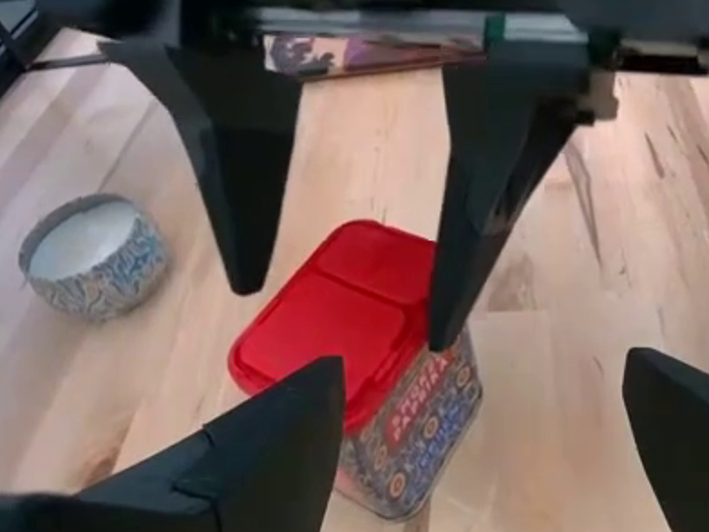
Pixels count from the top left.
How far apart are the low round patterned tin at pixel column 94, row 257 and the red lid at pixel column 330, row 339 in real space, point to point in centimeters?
16.7 cm.

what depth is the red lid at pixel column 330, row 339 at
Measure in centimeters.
15.8 cm.

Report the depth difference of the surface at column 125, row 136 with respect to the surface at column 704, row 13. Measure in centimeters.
31.9 cm.

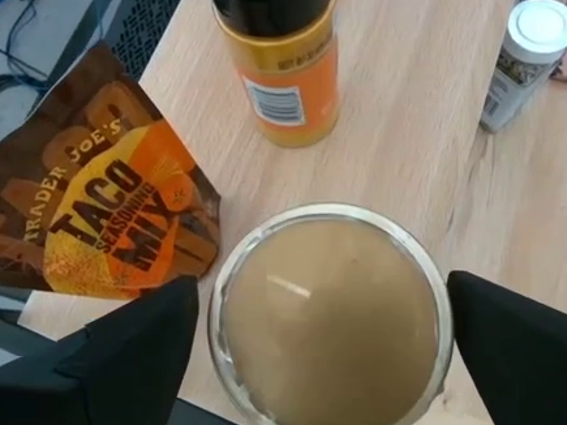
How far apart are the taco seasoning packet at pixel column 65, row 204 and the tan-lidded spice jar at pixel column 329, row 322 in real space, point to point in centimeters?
10.0 cm.

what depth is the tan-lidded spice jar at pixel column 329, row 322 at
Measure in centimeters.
9.4 cm.

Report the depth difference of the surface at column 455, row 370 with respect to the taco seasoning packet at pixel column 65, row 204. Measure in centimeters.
18.0 cm.

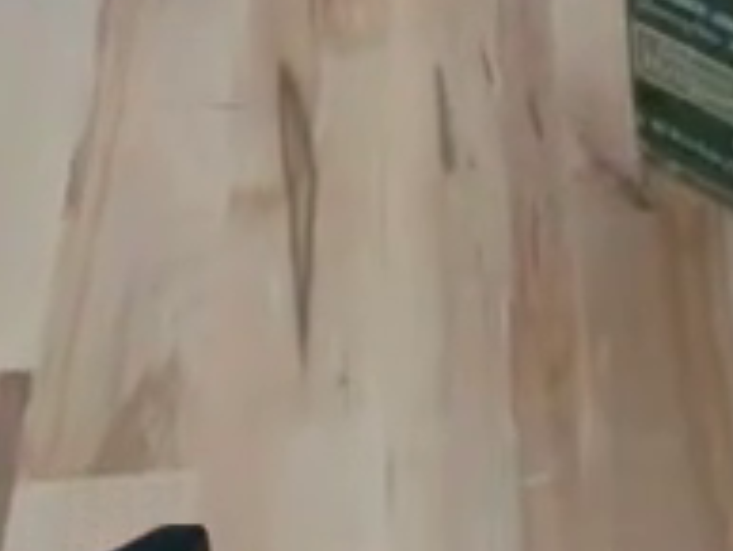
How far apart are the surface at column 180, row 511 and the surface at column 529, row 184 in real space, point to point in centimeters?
11.6 cm.

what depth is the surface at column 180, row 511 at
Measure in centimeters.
28.2 cm.

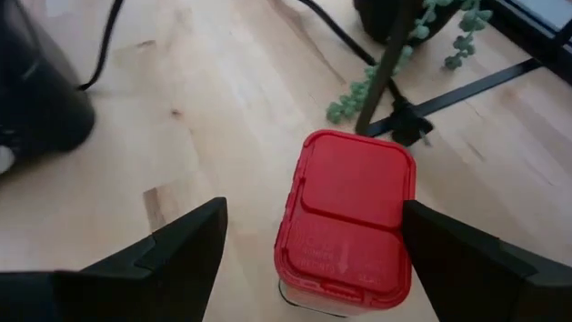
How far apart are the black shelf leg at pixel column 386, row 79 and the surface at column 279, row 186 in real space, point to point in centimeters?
9.5 cm.

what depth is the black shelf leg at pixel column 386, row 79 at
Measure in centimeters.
17.1 cm.

